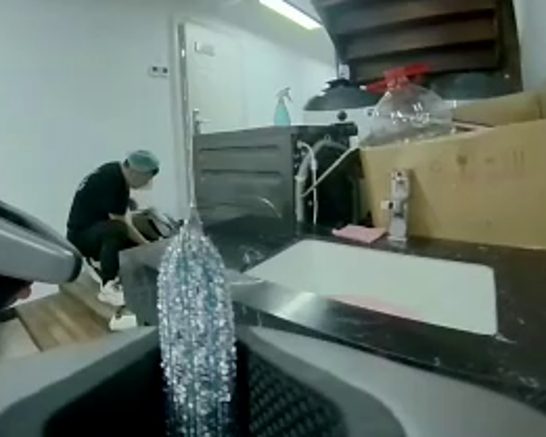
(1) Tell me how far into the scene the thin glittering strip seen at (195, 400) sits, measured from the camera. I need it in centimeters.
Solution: Looks like 8.4 centimeters.
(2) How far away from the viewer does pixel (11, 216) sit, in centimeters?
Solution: The camera is 18.8 centimeters from pixel (11, 216).
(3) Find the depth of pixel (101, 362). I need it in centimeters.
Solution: Around 7.1 centimeters.
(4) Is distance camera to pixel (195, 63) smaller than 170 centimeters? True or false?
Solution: False
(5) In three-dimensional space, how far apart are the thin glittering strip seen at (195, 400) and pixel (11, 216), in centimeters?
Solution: That's roughly 20.9 centimeters.
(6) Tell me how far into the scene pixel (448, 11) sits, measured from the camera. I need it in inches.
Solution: Roughly 70.6 inches.
